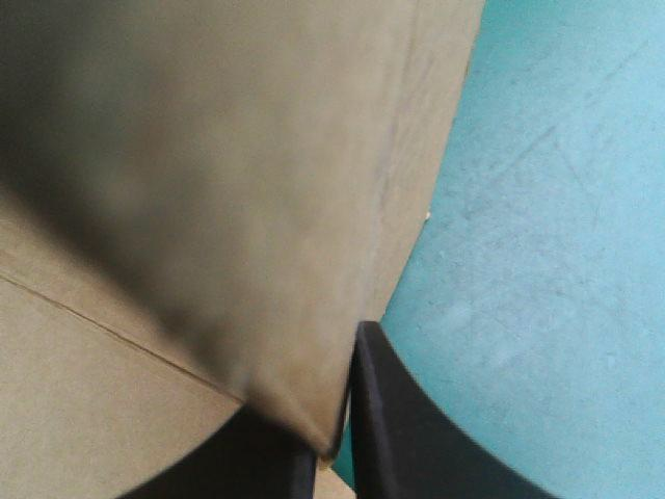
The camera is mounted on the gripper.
Identify whichever of the spot at 72,465 and the spot at 307,462 lies farther from the camera.
a. the spot at 72,465 b. the spot at 307,462
Answer: a
What's the distance from my viewpoint to the spot at 500,296?
a. 7.6 inches b. 14.1 inches
Answer: a
Find which of the spot at 454,434 and the spot at 582,286 lies farther from the camera.
a. the spot at 454,434 b. the spot at 582,286
Answer: b
From the viewpoint of this shot, is the spot at 158,384 under 3 inches away?
a. No b. Yes
Answer: a
